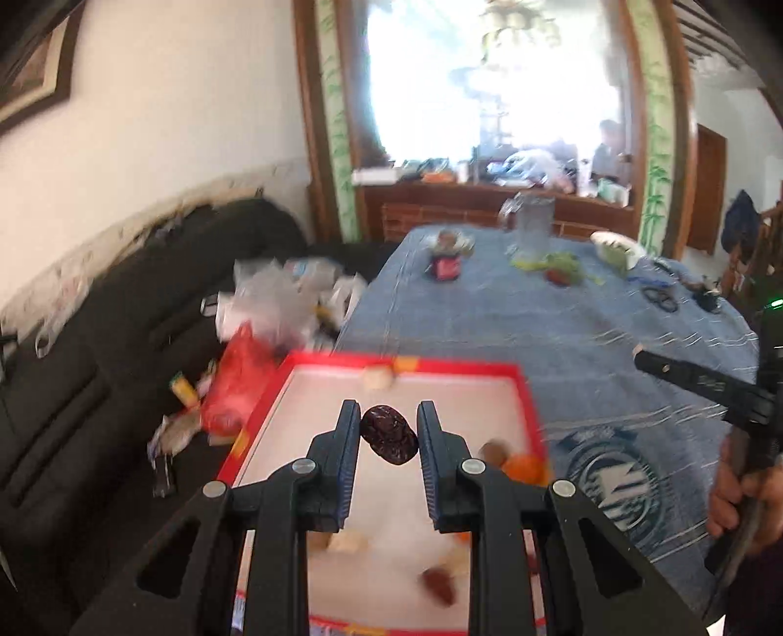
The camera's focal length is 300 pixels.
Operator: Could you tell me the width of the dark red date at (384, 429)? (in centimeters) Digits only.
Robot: 1.7
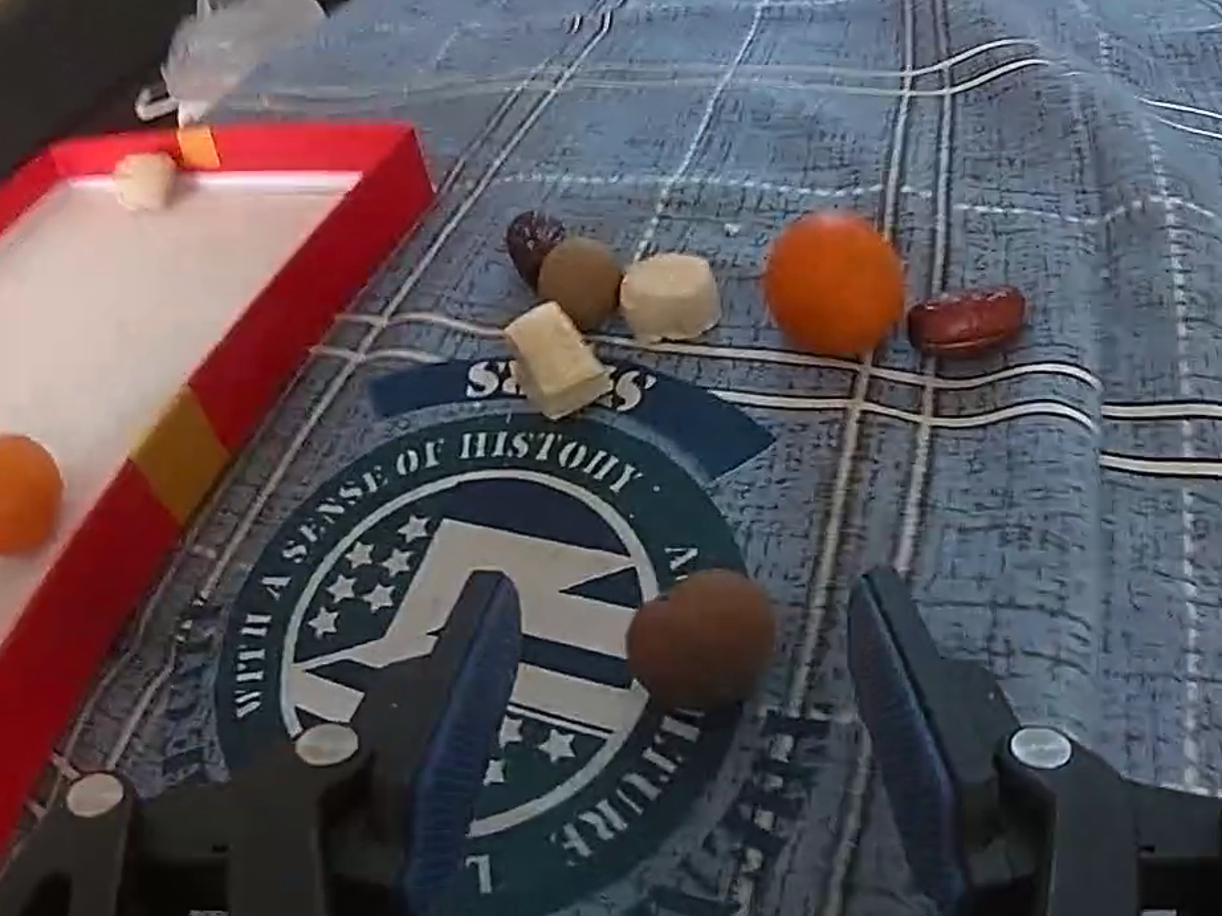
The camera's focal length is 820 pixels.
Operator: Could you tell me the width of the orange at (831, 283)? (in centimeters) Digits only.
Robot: 3.3
